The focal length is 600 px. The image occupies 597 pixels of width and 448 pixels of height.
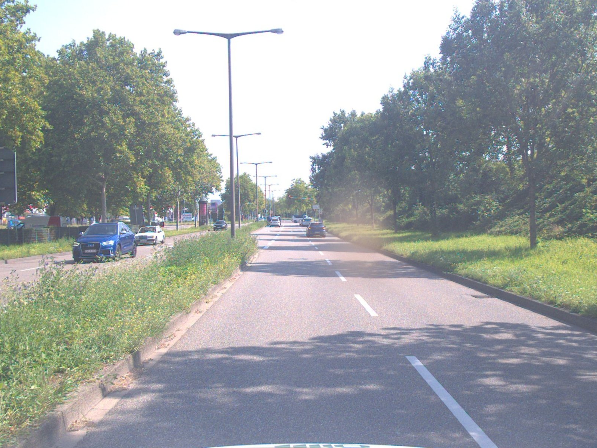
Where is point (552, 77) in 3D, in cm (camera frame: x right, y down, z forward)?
(943, -516, 2246)

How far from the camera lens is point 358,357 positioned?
6821 mm

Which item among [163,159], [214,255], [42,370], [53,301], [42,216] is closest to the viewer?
[42,370]

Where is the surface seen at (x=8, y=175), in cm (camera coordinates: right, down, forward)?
(-1423, -226, 2939)

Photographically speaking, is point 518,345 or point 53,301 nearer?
point 53,301

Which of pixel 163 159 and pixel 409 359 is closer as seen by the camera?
pixel 409 359

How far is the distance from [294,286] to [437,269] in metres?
6.18

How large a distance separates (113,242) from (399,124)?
19.7m

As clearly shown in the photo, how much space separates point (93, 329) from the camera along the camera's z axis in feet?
23.2

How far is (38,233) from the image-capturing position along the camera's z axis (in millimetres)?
53187

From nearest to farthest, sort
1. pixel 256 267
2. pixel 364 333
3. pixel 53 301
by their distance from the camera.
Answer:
pixel 53 301
pixel 364 333
pixel 256 267

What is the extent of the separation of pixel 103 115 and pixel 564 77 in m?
35.2

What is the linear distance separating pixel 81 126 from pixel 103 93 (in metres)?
3.58

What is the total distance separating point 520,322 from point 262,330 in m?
4.11

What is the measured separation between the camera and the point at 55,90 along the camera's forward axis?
4479cm

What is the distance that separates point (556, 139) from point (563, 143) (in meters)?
1.17

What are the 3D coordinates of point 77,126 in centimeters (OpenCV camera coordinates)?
(-1609, -677, 4366)

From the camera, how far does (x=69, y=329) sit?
6434 millimetres

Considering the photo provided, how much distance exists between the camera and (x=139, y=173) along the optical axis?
5311cm

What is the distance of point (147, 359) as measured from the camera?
21.6ft

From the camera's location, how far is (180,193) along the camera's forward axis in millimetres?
77789

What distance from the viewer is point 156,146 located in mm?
47123

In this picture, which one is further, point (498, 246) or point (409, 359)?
point (498, 246)
